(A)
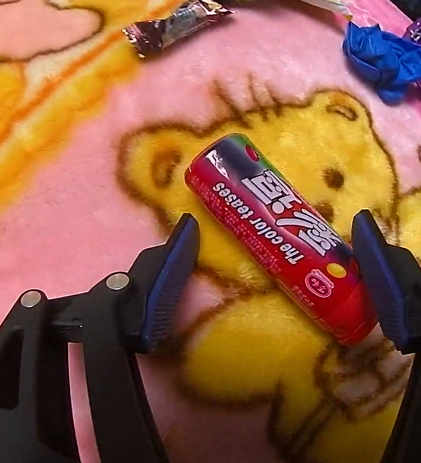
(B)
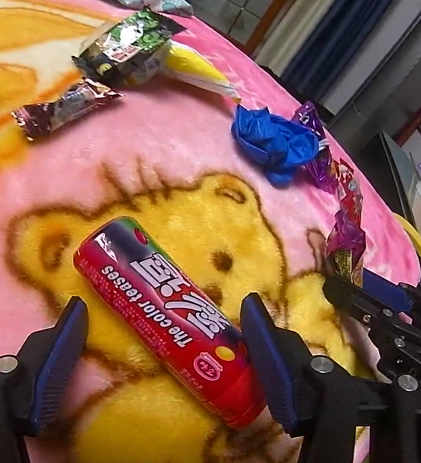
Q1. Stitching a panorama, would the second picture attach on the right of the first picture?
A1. yes

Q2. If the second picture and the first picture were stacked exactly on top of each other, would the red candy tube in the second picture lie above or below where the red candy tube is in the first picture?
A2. below

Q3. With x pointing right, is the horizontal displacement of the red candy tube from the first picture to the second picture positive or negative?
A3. negative

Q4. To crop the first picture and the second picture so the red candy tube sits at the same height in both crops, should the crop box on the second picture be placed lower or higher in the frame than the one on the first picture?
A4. lower

